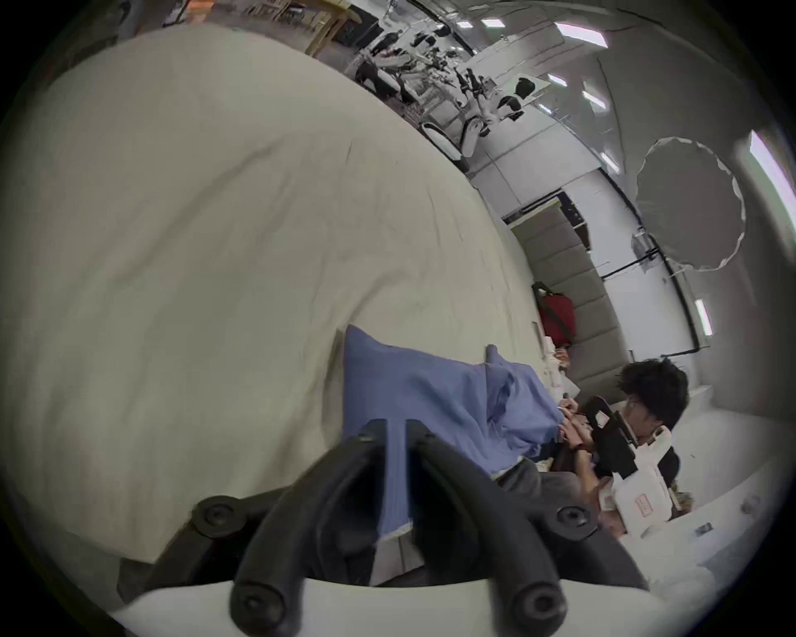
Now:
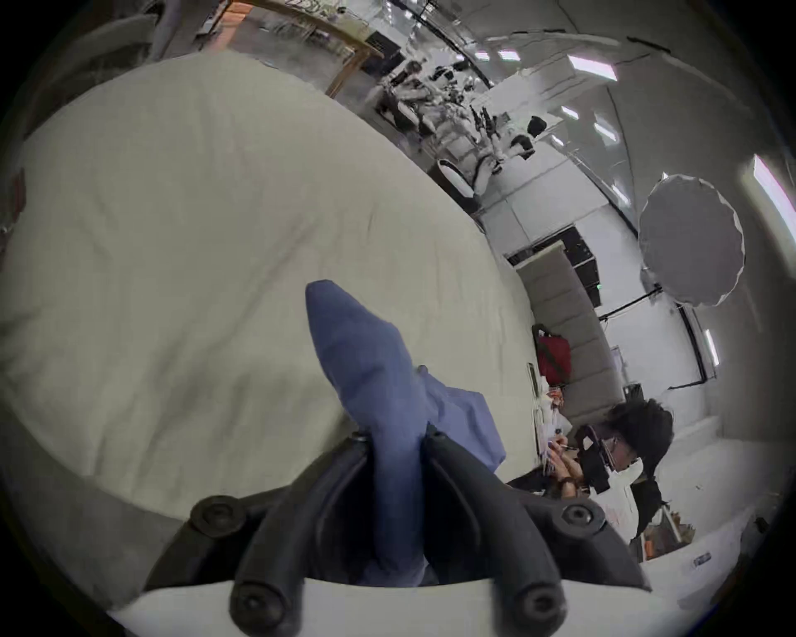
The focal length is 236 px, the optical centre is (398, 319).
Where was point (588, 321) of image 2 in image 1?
[590, 279]
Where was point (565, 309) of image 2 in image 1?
[565, 267]
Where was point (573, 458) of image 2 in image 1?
[583, 424]
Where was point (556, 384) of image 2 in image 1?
[562, 345]
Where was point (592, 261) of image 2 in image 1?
[583, 226]
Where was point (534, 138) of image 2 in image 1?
[522, 100]
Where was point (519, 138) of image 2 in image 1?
[507, 98]
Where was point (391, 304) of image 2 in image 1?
[381, 235]
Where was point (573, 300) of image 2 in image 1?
[573, 258]
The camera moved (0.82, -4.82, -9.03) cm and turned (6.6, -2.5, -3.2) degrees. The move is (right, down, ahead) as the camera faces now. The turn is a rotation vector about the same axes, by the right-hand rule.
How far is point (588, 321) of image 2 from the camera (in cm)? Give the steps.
Same point in image 1: (590, 279)
Lens distortion: too large to triangulate
Depth by eye ~ 94.6 cm
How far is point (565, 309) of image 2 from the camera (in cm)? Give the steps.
Same point in image 1: (565, 267)
Lens distortion: too large to triangulate
Depth by eye ~ 106.8 cm
